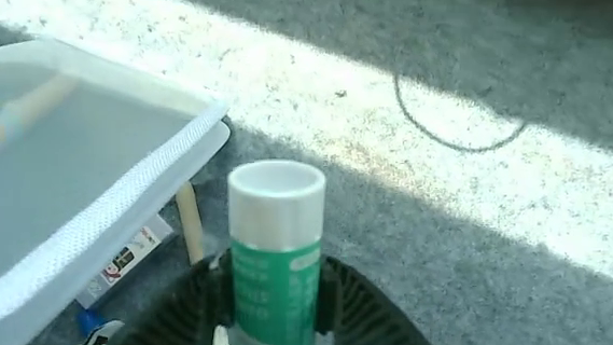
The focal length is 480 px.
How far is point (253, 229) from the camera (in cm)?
10.5
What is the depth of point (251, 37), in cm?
30.5
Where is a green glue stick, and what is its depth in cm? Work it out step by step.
Location: (275, 225)
Edge pixels: (234, 295), (316, 295)
Apparent size = 316 - 234 = 82 px
Actual size ≈ 1.9 cm
Distance = focal length * actual size / apparent size = 480 * 1.9 / 82 = 11.1 cm
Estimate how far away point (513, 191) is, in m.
0.287
